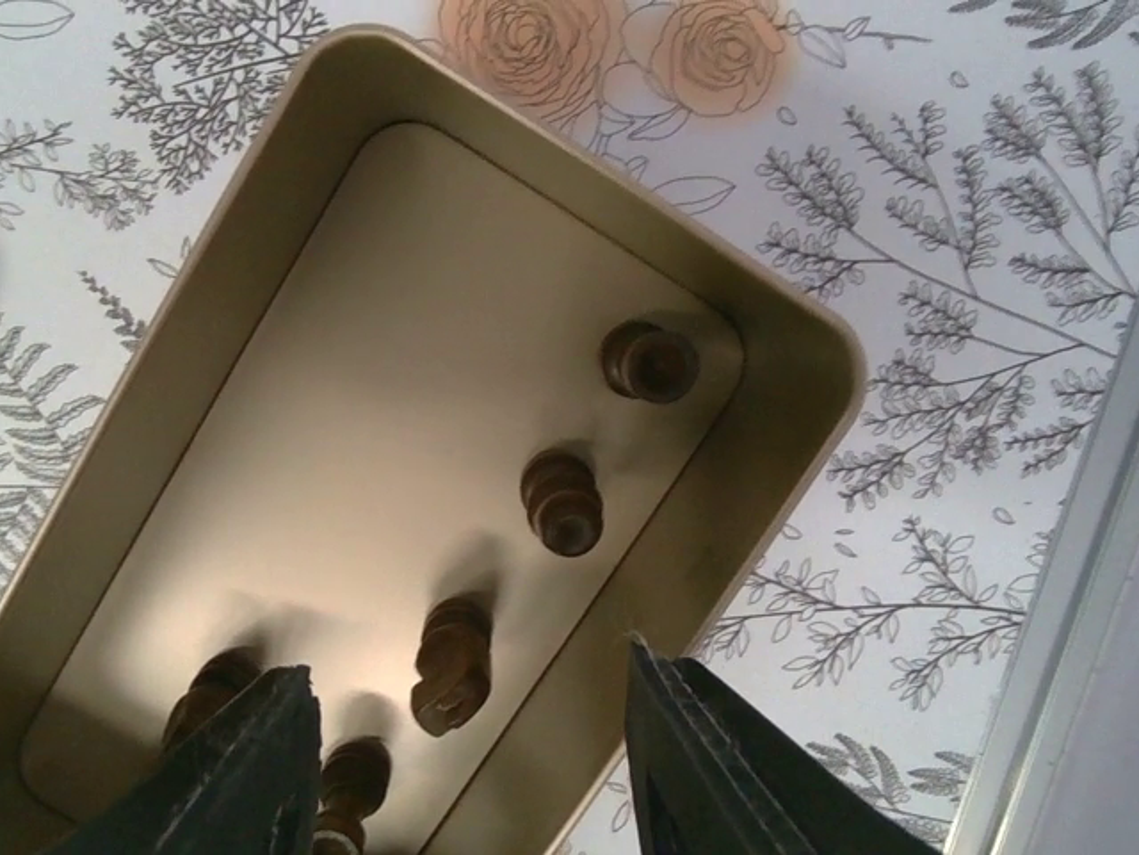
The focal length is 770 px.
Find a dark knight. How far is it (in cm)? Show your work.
Pixel: (452, 665)
Opposite edges: (415, 665), (490, 665)
Span in the image = 490 − 415 = 75 px
Physical span ≈ 1.6 cm
Depth = focal length × physical span ÷ span in the image = 770 × 1.6 ÷ 75 = 16.4 cm
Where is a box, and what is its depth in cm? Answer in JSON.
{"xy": [250, 250], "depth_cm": 13.9}
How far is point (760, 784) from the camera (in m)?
0.063
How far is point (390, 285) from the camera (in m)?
0.170
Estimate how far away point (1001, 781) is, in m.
0.197
